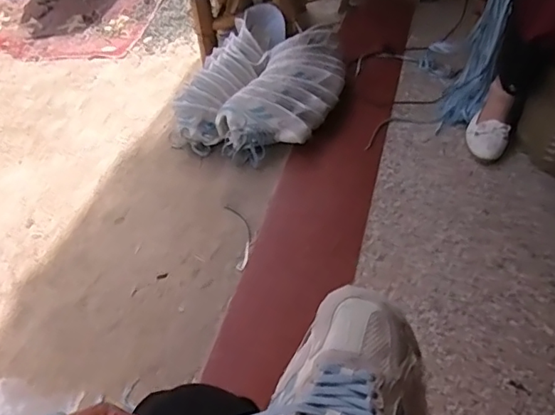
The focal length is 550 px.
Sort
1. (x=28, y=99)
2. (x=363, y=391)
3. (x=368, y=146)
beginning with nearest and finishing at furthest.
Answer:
1. (x=363, y=391)
2. (x=368, y=146)
3. (x=28, y=99)

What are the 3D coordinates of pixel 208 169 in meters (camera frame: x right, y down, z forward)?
(-0.167, -0.092, 1.334)

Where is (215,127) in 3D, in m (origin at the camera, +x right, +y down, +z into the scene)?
(-0.151, -0.194, 1.331)

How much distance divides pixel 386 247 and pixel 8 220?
35.25 inches

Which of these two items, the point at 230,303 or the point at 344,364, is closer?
the point at 344,364

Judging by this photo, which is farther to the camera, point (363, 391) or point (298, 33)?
point (298, 33)

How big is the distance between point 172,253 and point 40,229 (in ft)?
1.165

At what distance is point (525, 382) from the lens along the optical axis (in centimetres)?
91.3

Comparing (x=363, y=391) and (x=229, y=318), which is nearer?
(x=363, y=391)

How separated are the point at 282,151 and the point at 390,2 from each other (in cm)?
80.6

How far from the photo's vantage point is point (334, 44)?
1.466m

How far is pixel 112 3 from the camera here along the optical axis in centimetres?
203.4

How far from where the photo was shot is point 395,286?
41.27 inches

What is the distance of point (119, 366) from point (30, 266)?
0.370 metres

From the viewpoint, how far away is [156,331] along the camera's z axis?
3.405 feet

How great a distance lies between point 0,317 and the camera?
113.6cm

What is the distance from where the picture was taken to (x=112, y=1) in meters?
2.050

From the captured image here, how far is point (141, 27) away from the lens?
1.935 metres

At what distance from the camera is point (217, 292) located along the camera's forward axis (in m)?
1.072

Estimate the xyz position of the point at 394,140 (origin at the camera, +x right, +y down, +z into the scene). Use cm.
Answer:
(28.3, -16.2, 132.7)

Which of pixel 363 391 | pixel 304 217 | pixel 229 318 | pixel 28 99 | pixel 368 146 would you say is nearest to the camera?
pixel 363 391

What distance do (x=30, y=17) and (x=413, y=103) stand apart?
4.850 feet

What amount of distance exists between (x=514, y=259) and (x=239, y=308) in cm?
54.7
